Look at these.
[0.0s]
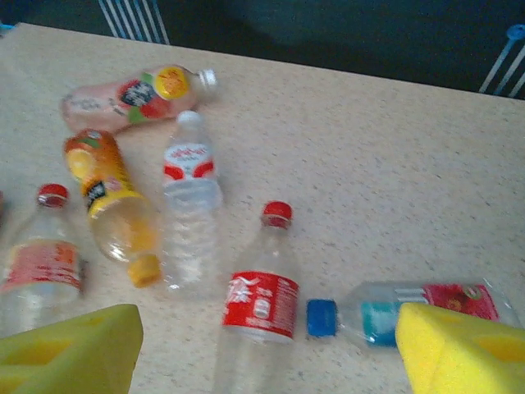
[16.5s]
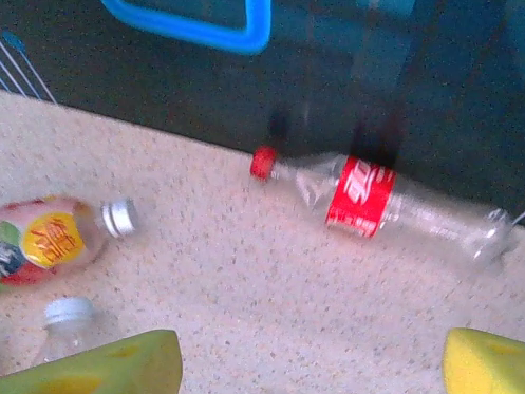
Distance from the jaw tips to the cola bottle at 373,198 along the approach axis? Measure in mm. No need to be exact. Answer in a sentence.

Depth-wise, along the approach, the cola bottle at 373,198 lies in front of the fingers by 251 millimeters.

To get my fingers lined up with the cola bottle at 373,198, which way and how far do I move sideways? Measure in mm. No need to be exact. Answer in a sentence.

The sideways correction needed to align the end effector with the cola bottle at 373,198 is 55 millimeters to the right.

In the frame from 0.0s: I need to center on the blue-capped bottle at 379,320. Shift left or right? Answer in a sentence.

Relative to my fingers, the blue-capped bottle at 379,320 is on my right.

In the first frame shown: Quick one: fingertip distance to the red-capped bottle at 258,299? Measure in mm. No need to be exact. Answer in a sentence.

Measured at the fingertips, my distance to the red-capped bottle at 258,299 is 170 millimeters.

